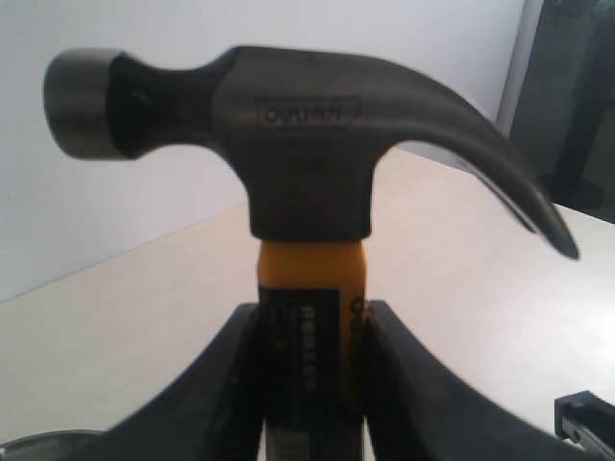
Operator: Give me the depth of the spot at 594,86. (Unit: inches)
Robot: 71.4 inches or so.
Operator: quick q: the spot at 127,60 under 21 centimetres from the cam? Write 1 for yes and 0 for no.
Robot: 1
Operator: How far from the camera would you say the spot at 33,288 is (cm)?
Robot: The spot at 33,288 sits about 58.7 centimetres away.
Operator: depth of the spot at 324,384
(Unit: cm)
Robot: Close to 10.3 centimetres.
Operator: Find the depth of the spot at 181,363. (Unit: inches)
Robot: 19.4 inches from the camera.
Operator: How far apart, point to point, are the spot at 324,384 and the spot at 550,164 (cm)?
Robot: About 223.9 centimetres.
